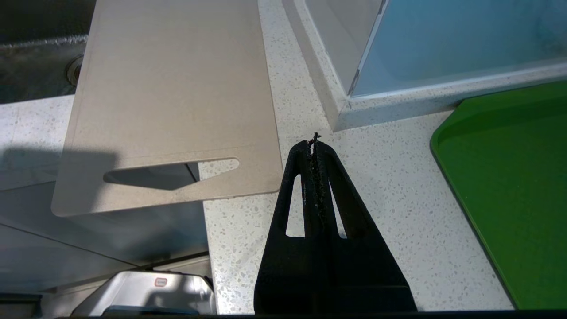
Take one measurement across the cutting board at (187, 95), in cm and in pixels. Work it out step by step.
True span ≈ 24.7 cm
Endpoints: (73, 109), (269, 86)
Span in pixels = √((269 − 73)² + (109 − 86)²) = 197 px
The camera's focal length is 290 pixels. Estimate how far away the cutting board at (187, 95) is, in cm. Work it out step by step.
Distance from the camera = focal length × true span / span in pixels = 290 × 24.7 / 197 = 36.4 cm
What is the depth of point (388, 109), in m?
0.355
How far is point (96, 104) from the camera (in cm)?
35.6
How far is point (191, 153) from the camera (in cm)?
33.7
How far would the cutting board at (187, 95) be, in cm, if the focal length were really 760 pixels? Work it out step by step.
Distance from the camera = focal length × true span / span in pixels = 760 × 24.7 / 197 = 95.3 cm
